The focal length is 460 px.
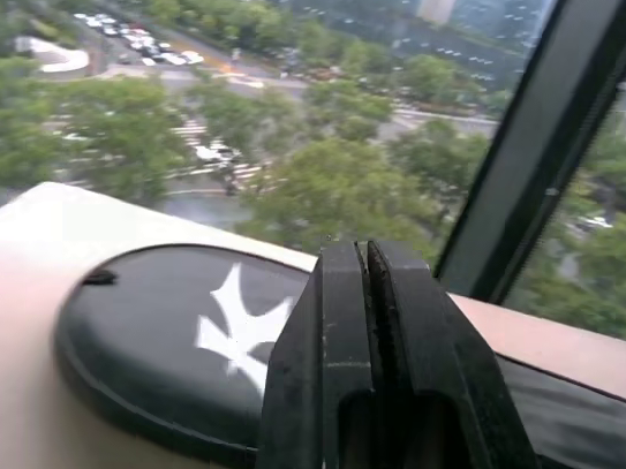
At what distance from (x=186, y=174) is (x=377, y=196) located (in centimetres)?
38.5

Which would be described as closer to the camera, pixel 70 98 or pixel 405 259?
pixel 405 259

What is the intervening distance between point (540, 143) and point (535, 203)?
0.355 ft

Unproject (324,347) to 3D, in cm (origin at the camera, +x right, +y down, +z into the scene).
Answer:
(0.2, 1.6, 6.4)

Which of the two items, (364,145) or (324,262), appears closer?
(324,262)

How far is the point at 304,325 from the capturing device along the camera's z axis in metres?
0.07

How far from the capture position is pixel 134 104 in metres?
0.85

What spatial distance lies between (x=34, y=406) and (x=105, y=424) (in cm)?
3.8

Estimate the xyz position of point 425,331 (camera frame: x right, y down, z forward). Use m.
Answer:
(0.017, 0.014, 0.066)

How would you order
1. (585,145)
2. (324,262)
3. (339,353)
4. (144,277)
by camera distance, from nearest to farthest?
(339,353) → (324,262) → (144,277) → (585,145)

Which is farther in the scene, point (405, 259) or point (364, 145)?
point (364, 145)

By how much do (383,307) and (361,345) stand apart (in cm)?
1.1

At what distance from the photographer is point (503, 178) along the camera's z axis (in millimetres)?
832

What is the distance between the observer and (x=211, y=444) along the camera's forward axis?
23.1 cm

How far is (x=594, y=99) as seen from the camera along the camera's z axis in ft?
2.38

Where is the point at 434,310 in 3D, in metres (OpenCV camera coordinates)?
(0.019, 0.012, 0.071)

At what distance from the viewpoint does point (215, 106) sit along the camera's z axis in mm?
866

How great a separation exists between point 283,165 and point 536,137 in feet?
1.54

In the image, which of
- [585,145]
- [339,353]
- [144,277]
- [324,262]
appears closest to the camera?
[339,353]

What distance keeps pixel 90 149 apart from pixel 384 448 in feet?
3.07

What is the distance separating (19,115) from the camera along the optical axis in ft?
2.73

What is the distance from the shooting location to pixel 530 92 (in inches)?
30.35

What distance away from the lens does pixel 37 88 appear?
32.16 inches
